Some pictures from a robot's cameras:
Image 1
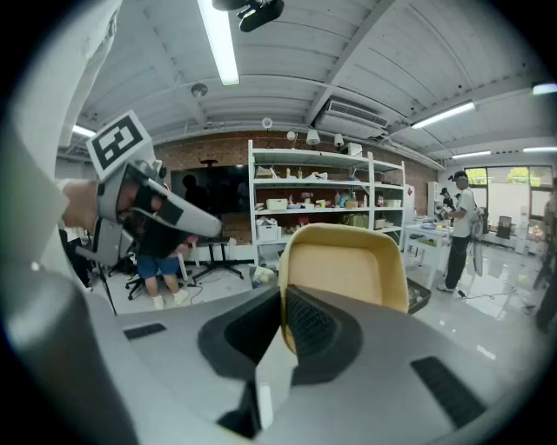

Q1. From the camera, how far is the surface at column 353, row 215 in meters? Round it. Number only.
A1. 2.0

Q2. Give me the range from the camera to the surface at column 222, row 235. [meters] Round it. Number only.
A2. 2.0

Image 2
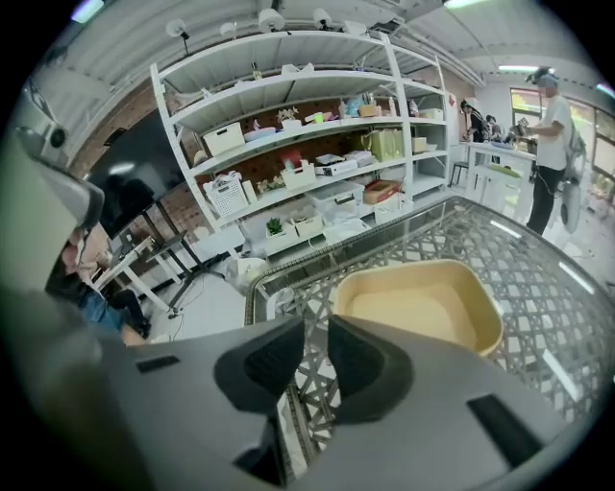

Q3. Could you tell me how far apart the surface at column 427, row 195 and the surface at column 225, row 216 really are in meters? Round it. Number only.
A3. 2.4

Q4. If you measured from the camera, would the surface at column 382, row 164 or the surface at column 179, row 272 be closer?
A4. surface at column 382, row 164

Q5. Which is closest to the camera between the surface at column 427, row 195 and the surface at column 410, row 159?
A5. surface at column 410, row 159

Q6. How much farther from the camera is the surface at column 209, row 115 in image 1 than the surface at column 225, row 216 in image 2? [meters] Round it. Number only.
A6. 1.0

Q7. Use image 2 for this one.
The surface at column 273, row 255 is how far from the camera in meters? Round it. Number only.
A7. 1.5

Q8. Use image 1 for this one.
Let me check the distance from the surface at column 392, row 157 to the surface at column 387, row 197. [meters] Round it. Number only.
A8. 1.2

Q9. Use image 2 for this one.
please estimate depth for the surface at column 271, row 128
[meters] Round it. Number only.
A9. 0.9

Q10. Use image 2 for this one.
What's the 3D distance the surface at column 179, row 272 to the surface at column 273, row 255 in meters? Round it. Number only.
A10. 1.5

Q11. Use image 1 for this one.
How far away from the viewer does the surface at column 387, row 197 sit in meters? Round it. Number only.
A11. 2.5

